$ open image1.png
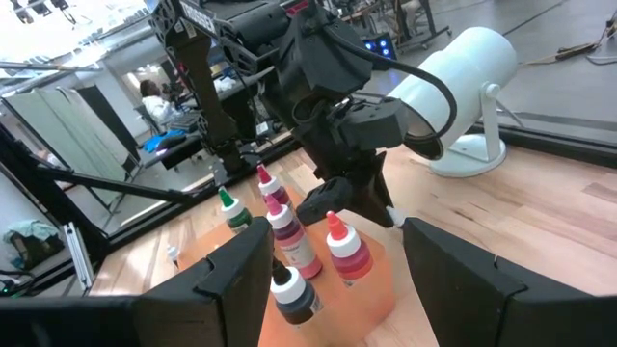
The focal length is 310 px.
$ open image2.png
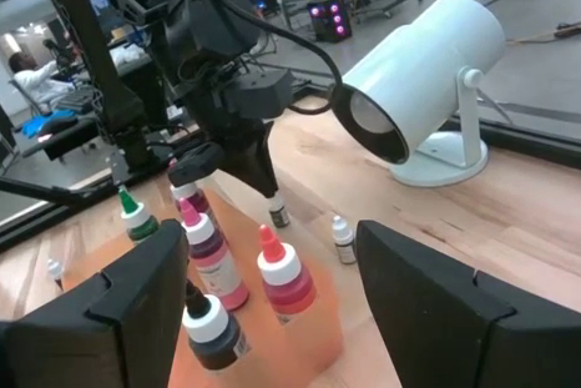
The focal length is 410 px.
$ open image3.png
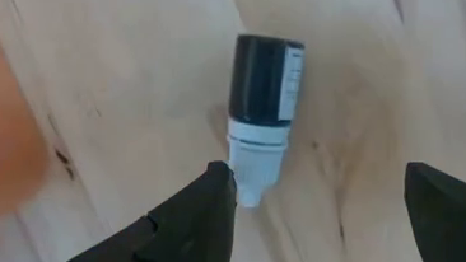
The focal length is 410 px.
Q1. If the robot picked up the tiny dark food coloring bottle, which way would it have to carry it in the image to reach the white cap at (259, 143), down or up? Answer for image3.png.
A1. Down

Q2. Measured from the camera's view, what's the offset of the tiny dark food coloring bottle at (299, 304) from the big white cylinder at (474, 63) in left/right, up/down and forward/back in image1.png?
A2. 20.4 centimetres to the left; 23.6 centimetres down; 11.9 centimetres back

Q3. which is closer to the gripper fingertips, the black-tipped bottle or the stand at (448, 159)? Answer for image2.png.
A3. The black-tipped bottle

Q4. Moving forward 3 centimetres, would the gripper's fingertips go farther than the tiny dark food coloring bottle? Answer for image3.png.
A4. Yes

